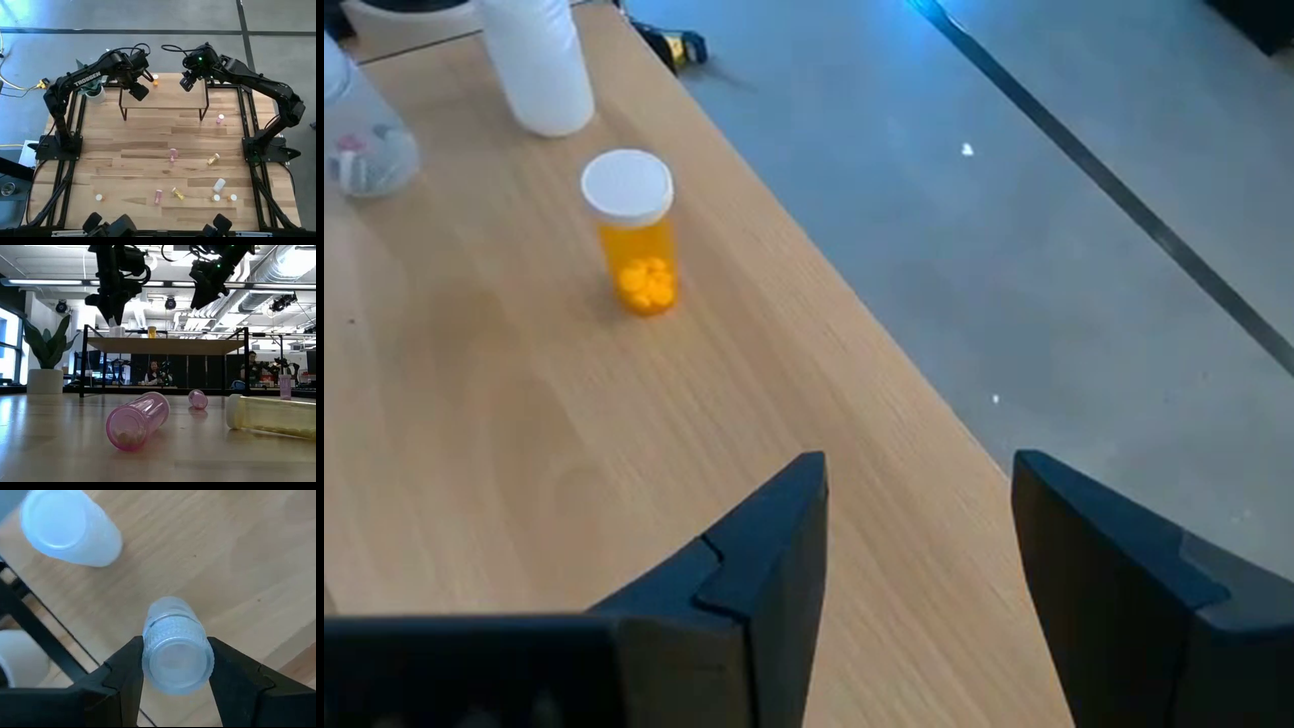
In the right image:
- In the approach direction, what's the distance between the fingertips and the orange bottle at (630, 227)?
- about 10.6 cm
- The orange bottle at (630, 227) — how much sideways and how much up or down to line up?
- 8.4 cm left / 2.5 cm up
